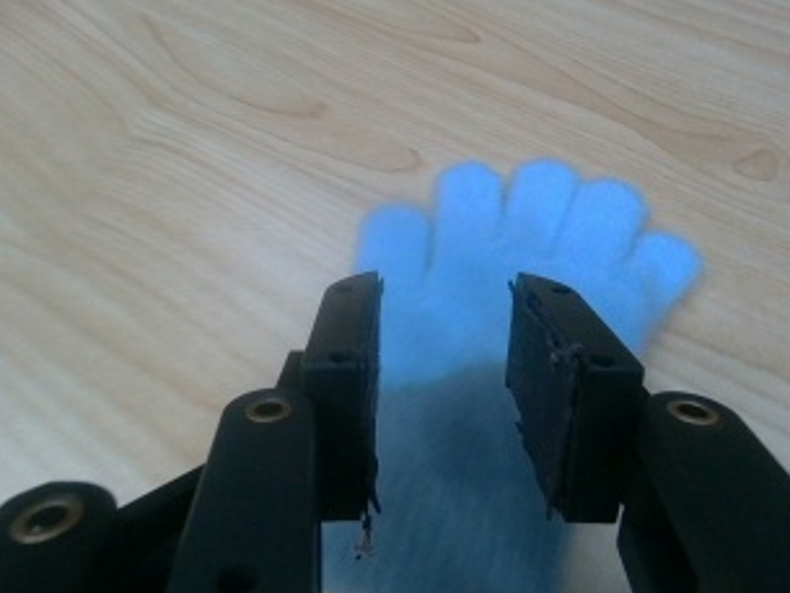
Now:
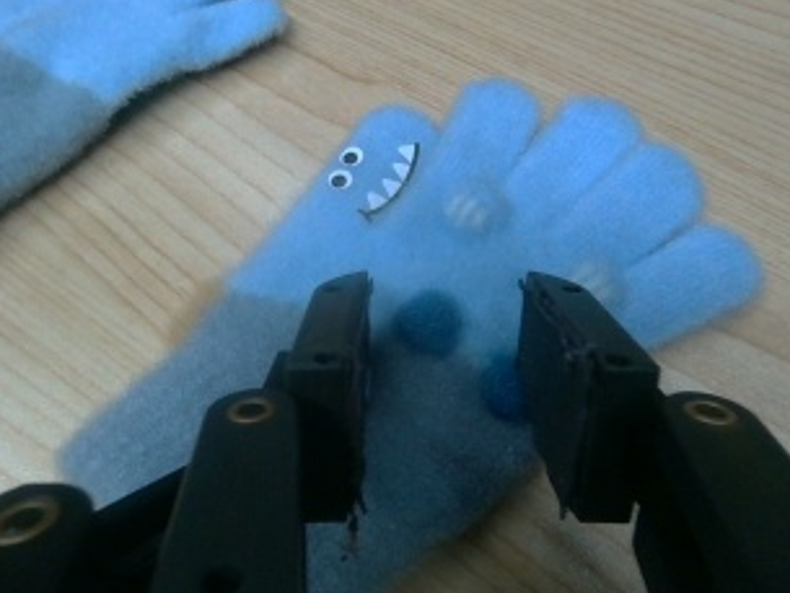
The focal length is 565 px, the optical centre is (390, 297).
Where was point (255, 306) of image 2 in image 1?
out of view
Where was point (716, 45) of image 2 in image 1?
hidden
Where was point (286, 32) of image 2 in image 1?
hidden
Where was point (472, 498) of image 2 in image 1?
moved
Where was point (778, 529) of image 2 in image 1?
on the gripper
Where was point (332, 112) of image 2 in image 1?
hidden
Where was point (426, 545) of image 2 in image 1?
moved
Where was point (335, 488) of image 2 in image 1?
on the gripper
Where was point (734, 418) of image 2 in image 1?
on the gripper
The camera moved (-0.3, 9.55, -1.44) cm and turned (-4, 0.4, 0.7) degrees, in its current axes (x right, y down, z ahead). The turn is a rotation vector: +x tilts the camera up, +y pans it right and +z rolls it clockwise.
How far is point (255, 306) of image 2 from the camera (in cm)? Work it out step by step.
Match in image 1: out of view, so can't triangulate
Depth by eye ≈ 12.3 cm
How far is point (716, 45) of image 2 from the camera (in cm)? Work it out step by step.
Match in image 1: hidden, so can't triangulate
Depth by eye ≈ 14.8 cm
